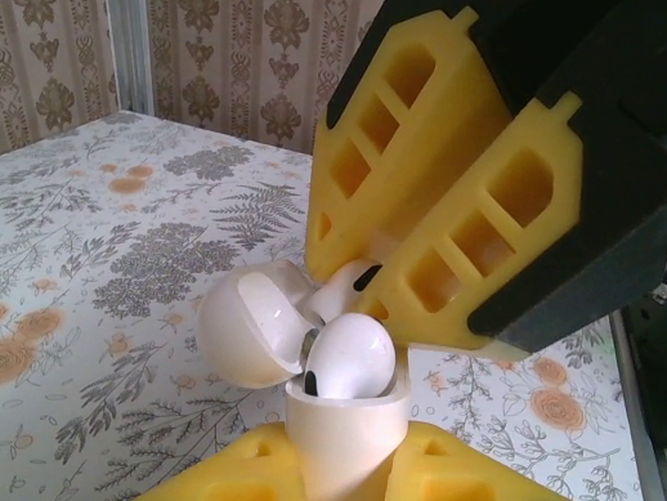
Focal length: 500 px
pixel column 142, row 300 distance from lens:
41.5 cm
measured distance pixel column 58, row 253 to pixel column 142, row 300:
10.9 cm
pixel column 129, row 368 depth (from camera):
35.0 cm
further back: pixel column 21, row 238 or pixel column 546, row 276:
pixel column 21, row 238
